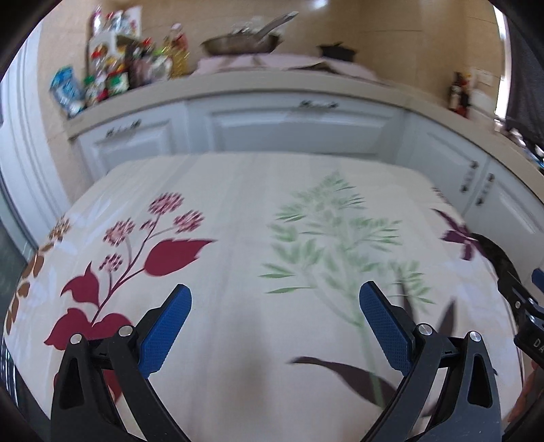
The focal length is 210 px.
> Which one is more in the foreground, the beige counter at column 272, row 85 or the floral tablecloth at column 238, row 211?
floral tablecloth
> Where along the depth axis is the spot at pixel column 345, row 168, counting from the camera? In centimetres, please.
36.7
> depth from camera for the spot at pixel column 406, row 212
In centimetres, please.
27.3
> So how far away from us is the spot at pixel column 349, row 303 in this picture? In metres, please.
0.169
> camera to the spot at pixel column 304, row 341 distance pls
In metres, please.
0.145
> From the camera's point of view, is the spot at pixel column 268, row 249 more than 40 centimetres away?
Nope.
